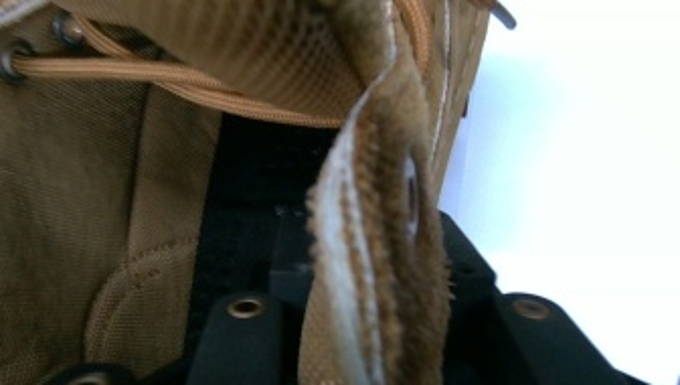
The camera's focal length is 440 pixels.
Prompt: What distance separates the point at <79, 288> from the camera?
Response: 11.5 centimetres

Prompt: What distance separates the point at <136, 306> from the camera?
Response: 13.3 centimetres

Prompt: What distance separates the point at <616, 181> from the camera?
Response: 33.2 centimetres

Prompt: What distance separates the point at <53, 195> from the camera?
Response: 10.5 centimetres

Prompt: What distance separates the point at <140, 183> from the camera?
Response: 13.4 centimetres

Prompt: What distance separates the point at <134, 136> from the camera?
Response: 13.0 centimetres

